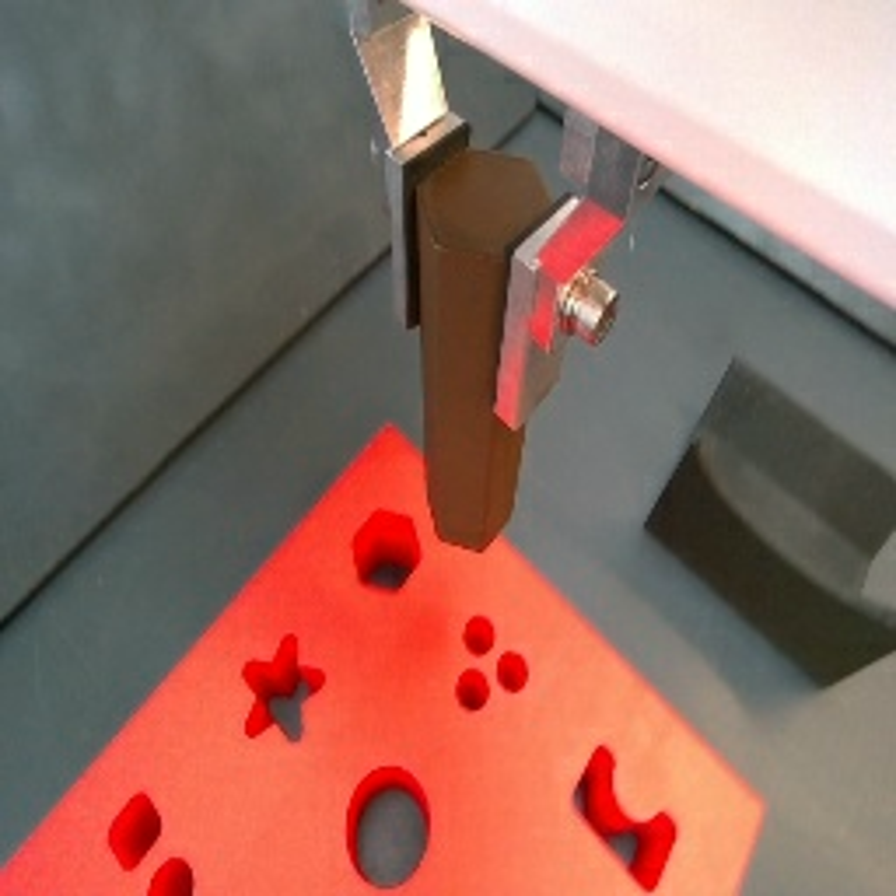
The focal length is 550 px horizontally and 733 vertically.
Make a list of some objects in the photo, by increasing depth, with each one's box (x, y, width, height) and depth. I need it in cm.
1. red board with holes: [0, 430, 763, 466], 26.1 cm
2. black curved block: [648, 360, 248, 322], 35.3 cm

